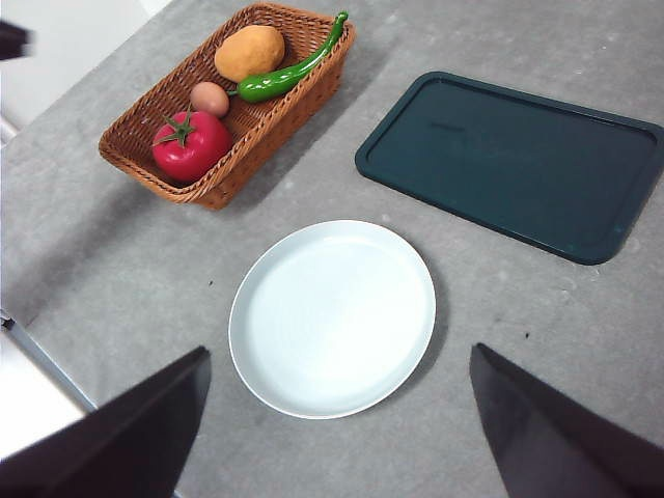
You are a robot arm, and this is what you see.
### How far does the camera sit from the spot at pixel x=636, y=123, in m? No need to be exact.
About 0.44 m.

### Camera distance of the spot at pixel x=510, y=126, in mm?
About 480 mm.

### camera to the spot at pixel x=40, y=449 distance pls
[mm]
About 75 mm.

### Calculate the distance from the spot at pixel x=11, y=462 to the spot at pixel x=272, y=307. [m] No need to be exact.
About 0.37 m.

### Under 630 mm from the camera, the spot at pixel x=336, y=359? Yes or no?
Yes.

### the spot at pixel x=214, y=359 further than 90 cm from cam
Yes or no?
No.

